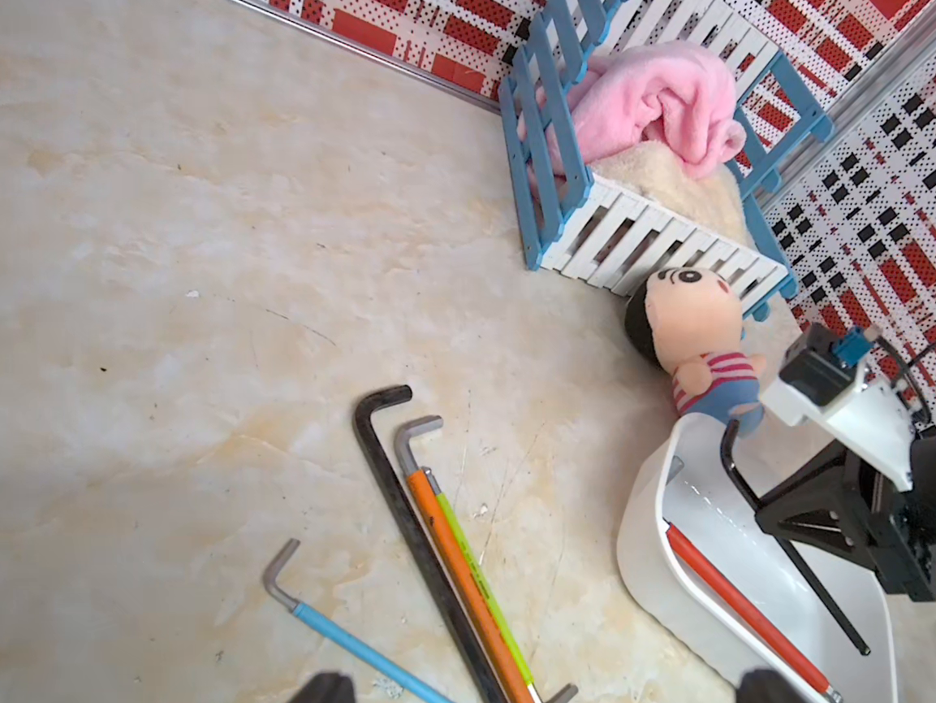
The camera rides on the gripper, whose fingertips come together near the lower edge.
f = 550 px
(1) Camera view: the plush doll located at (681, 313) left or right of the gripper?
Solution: Right
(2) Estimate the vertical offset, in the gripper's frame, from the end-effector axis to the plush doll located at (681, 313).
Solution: Down: 77 millimeters
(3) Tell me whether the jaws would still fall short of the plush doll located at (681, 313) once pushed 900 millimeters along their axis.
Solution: No
